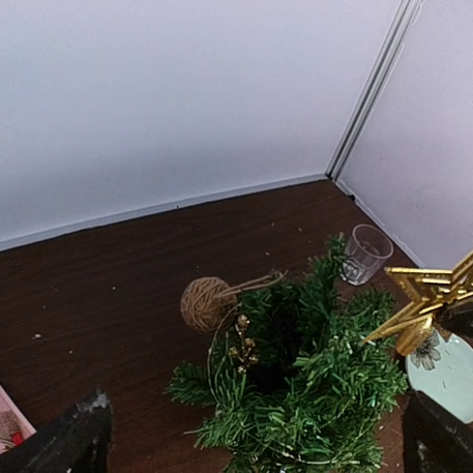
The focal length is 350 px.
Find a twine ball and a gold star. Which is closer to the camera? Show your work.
Twine ball: at (205, 307), depth ≈ 30.7 cm
Gold star: at (433, 289), depth ≈ 14.0 cm
Compare the depths: 14.0 < 30.7
Closer to the camera: gold star
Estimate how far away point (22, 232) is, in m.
0.516
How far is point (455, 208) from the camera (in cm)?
68.5
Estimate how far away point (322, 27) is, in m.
0.582
